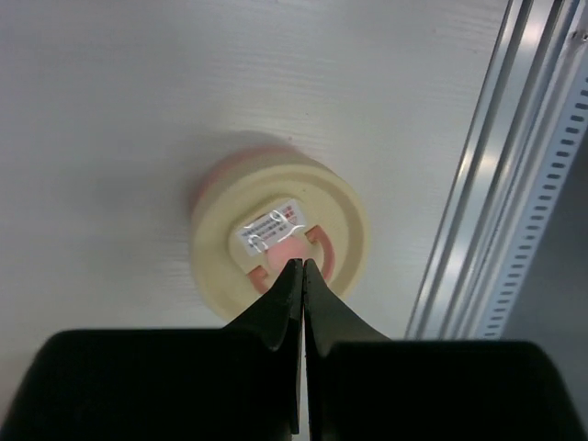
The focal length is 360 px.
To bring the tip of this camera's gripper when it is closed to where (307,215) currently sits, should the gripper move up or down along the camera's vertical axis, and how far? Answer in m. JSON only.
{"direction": "up", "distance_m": 0.023}

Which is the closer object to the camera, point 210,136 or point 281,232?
point 281,232

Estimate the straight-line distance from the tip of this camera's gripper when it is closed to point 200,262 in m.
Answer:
0.081

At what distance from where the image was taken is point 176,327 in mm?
292

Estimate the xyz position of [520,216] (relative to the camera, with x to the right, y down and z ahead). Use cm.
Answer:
(22.0, -0.5, 35.4)

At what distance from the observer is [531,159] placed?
0.331 meters

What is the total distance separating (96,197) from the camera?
23.7cm

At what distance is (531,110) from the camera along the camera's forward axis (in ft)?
1.030

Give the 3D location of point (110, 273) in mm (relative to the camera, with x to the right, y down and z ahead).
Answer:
(-137, 38, 259)

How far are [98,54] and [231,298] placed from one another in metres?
0.165

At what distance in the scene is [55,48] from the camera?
7.93 inches

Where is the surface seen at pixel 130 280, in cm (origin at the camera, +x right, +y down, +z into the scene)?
(-12.5, 4.4, 26.6)

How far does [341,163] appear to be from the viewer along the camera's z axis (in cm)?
28.0

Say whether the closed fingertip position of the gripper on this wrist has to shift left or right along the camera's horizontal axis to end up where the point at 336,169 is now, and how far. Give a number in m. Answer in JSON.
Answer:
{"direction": "right", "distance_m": 0.029}

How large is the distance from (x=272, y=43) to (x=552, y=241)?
13.92 inches

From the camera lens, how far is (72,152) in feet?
0.733

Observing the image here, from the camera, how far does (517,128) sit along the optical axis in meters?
0.317

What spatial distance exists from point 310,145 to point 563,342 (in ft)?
1.445

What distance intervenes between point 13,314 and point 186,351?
29.4cm

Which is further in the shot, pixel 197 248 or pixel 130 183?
pixel 130 183

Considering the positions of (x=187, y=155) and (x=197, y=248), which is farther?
(x=187, y=155)

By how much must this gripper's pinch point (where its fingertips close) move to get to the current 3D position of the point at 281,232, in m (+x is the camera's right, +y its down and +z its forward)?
(-0.011, -0.012, 0.063)

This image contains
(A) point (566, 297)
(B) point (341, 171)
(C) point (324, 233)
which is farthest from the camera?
(A) point (566, 297)

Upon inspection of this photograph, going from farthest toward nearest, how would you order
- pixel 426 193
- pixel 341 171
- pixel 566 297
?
1. pixel 566 297
2. pixel 426 193
3. pixel 341 171

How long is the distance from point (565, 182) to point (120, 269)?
0.415 meters

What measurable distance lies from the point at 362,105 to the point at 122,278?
0.220 m

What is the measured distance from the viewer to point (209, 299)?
0.216 m
